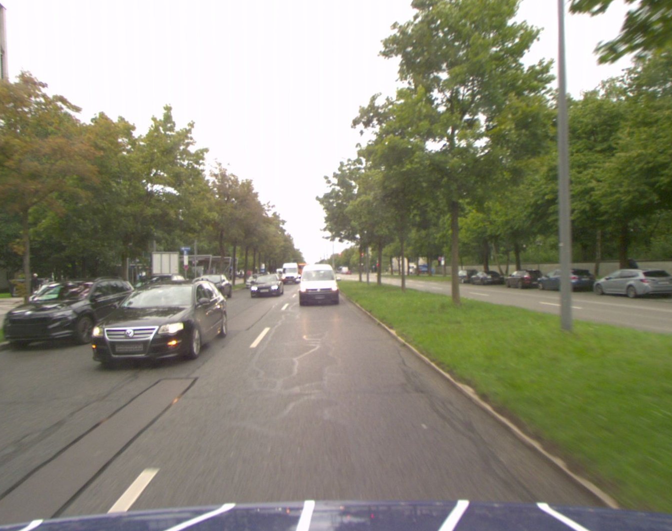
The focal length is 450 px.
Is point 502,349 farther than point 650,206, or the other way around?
point 650,206

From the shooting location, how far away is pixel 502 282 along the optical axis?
142ft

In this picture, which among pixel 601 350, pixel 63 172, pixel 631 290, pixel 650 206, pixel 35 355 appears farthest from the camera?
pixel 650 206

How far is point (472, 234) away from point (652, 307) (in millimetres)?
24306

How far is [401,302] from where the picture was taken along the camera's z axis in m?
19.1

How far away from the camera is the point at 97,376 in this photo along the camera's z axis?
760 centimetres

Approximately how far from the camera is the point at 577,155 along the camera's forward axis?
94.2 feet

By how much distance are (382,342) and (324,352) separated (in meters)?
1.73

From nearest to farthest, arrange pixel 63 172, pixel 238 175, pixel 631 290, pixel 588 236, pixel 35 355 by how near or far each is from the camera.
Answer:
pixel 35 355 < pixel 63 172 < pixel 631 290 < pixel 238 175 < pixel 588 236

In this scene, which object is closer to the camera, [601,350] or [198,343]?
[601,350]

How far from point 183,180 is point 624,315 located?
16787 millimetres

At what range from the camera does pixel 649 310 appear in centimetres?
1768

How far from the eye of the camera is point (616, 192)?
76.4 ft

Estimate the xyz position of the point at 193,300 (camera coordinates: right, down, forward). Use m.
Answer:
(-2.93, 0.71, 9.07)

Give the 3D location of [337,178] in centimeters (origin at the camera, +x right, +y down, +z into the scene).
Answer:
(-1, -561, 2957)

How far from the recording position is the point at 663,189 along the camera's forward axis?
2302cm

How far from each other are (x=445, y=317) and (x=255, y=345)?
5605 millimetres

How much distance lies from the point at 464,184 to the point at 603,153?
21.8m

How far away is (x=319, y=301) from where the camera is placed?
19.5 metres

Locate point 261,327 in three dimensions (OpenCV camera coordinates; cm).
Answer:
(-225, 184, 1328)

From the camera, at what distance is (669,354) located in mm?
7448

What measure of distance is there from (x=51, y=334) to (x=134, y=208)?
552 inches
